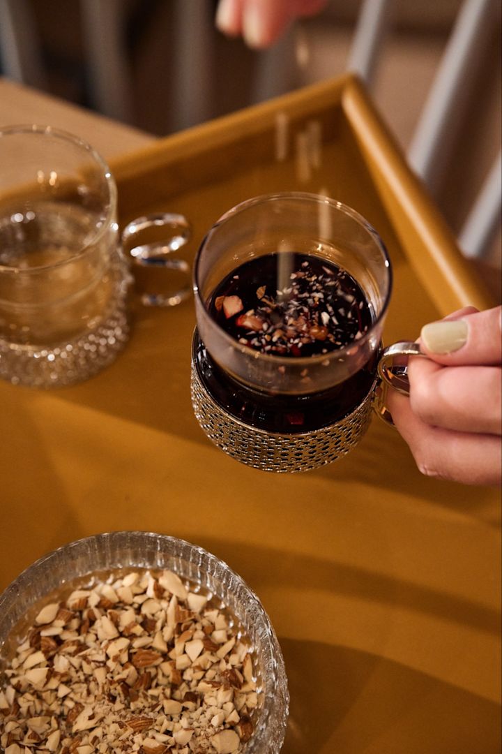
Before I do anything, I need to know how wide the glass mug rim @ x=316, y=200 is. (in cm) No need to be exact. 8 cm
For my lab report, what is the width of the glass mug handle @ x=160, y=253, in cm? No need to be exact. 3 cm
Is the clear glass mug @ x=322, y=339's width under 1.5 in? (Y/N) N
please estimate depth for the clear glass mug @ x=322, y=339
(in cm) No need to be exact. 48 cm
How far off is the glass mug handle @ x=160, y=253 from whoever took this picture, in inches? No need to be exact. 24 in
